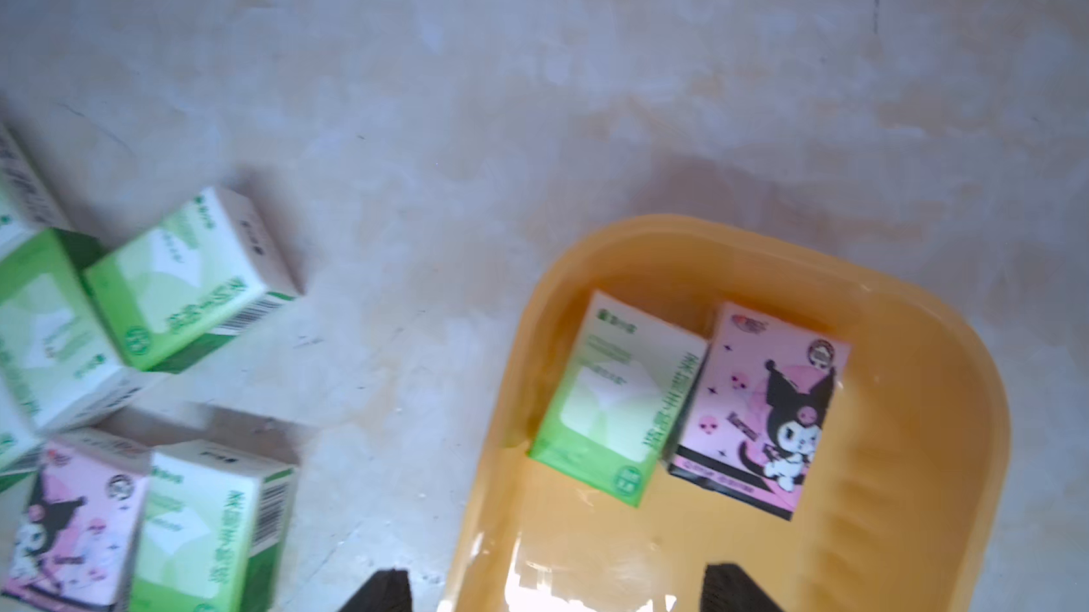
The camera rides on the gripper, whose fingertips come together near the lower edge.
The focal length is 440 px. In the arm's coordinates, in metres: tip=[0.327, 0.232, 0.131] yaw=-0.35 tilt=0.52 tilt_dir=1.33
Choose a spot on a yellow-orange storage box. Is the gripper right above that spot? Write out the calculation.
Yellow-orange storage box: at (868, 578)
Going straight down, the gripper lands at: (563, 481)
Error right in the picture ≈ 0.126 m
Error up in the picture ≈ -0.030 m
Picture right, in the arm's axes = (cos(yaw), sin(yaw)) = (cos(-0.35), sin(-0.35)) = (0.939, -0.343)
Picture up, in the arm's axes = (-sin(yaw), cos(yaw)) = (0.343, 0.939)
Move = error right * picture right + error up * picture up = 0.126 * (0.939, -0.343) + (-0.030) * (0.343, 0.939) = (0.108, -0.071) m
New position = tip + move = (0.327, 0.232) + (0.108, -0.071) = (0.435, 0.161) m
Length of the move = sqrt(0.108^2 + (-0.071)^2) = 0.129 m
Lined up (within 0.02 m)? 0.129 >= 0.02, so no
